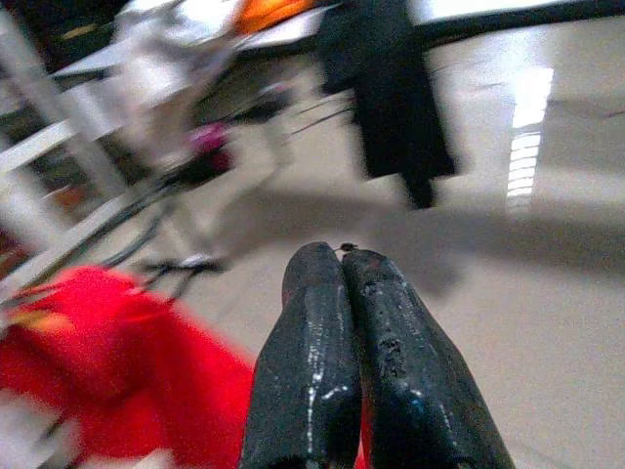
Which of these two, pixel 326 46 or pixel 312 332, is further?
pixel 326 46

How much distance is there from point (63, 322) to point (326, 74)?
1.573ft

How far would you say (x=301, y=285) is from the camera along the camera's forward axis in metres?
0.072

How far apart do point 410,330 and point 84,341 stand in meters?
0.253

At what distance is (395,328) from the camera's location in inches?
2.48

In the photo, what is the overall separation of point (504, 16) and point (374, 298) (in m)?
0.524

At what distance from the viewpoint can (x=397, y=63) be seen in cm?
52.9

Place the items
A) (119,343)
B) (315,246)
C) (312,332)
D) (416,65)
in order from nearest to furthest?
(312,332), (315,246), (119,343), (416,65)

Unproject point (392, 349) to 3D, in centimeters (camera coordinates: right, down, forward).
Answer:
(1.2, 1.8, 6.0)

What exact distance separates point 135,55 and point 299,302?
33.68 inches

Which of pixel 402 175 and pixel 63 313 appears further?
pixel 402 175

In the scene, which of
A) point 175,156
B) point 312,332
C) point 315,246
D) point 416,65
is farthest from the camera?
point 175,156

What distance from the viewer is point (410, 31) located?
1.684 ft

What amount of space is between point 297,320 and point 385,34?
0.541 meters

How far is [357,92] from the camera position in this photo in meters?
0.582

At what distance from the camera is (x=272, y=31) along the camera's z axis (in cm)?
71.4

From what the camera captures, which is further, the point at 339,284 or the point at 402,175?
the point at 402,175

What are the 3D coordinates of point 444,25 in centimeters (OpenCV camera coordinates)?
(17.3, -26.6, 50.3)

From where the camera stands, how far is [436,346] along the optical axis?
0.200 feet

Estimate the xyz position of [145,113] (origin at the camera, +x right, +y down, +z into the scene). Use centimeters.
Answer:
(-32.8, -23.4, 77.6)

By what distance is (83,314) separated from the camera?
25.6cm

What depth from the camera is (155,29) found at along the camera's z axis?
68.3cm

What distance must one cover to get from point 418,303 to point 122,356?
0.814 feet
